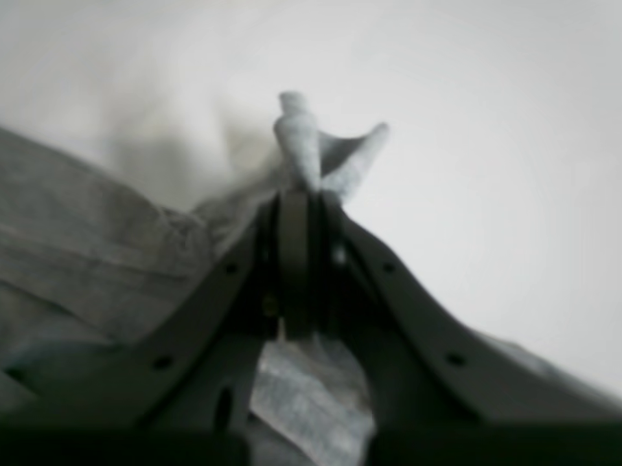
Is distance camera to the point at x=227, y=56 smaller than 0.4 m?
yes
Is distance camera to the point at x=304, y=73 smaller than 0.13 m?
no
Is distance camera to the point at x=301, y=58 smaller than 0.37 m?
yes
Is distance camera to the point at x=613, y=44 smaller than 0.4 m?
yes
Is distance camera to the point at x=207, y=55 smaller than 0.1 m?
no
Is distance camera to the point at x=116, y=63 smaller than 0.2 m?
no
